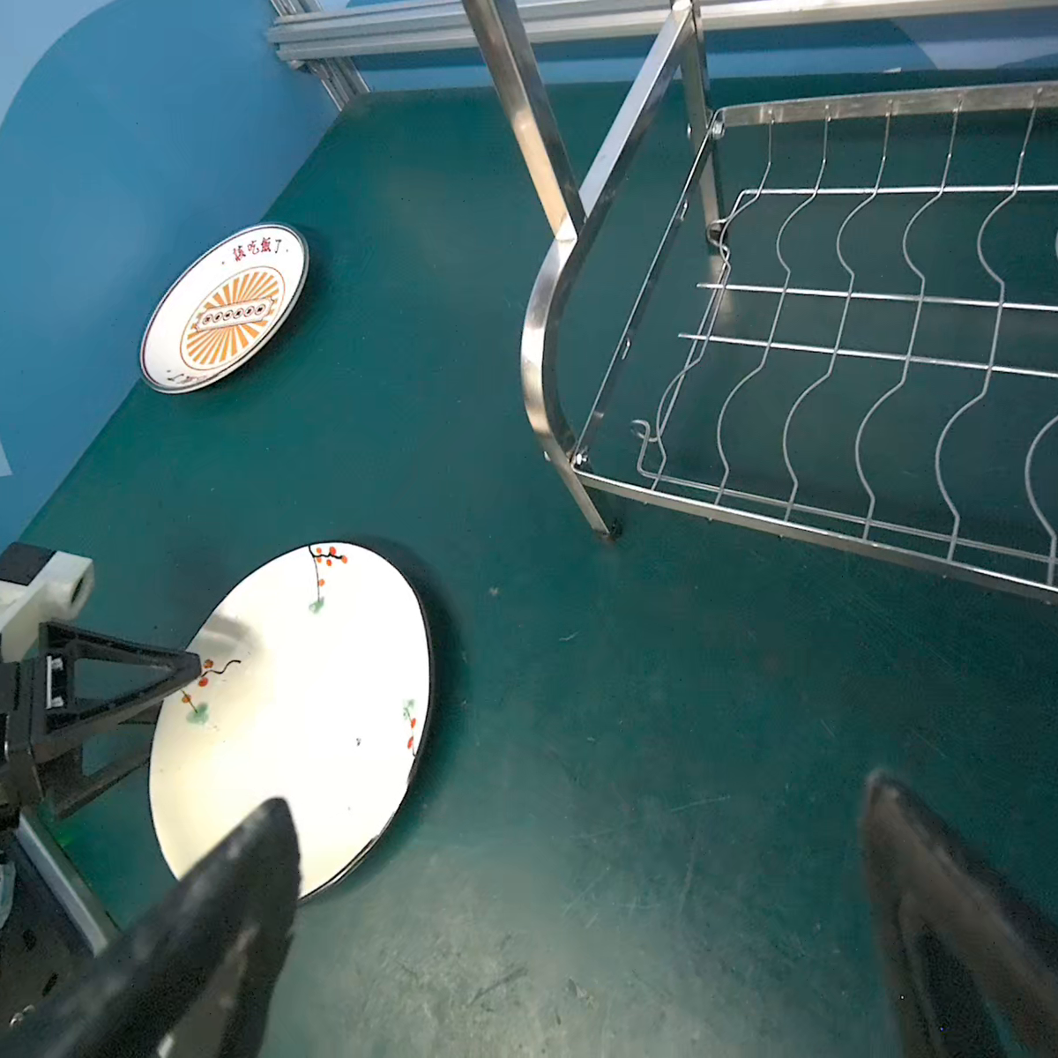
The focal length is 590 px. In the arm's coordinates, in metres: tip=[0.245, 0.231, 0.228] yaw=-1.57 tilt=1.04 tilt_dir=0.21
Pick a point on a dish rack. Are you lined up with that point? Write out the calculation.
Dish rack: at (542, 321)
Where the gripper would land, going straight down: (713, 848)
Error right in the picture ≈ -0.031 m
Error up in the picture ≈ 0.180 m
Picture right, in the arm's axes = (cos(yaw), sin(yaw)) = (cos(-1.57), sin(-1.57)) = (0.001, -1.000)
Picture up, in the arm's axes = (-sin(yaw), cos(yaw)) = (1.000, 0.001)
Move = error right × picture right + error up × picture up = -0.031 × (0.001, -1.000) + 0.180 × (1.000, 0.001) = (0.180, 0.031) m
Goal = tip + move = (0.245, 0.231) + (0.180, 0.031) = (0.425, 0.262) m
Distance to move = √(0.180² + 0.031²) = 0.183 m
Lined up (within 0.02 m)? 0.183 ≥ 0.02, so no
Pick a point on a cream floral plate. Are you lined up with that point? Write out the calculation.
Cream floral plate: at (308, 716)
Where the gripper would land, going straight down: (713, 848)
Error right in the picture ≈ -0.234 m
Error up in the picture ≈ 0.067 m
Picture right, in the arm's axes = (cos(yaw), sin(yaw)) = (cos(-1.57), sin(-1.57)) = (0.001, -1.000)
Picture up, in the arm's axes = (-sin(yaw), cos(yaw)) = (1.000, 0.001)
Move = error right × picture right + error up × picture up = -0.234 × (0.001, -1.000) + 0.067 × (1.000, 0.001) = (0.067, 0.234) m
Goal = tip + move = (0.245, 0.231) + (0.067, 0.234) = (0.312, 0.465) m
Distance to move = √(0.067² + 0.234²) = 0.243 m
Lined up (within 0.02 m)? 0.243 ≥ 0.02, so no
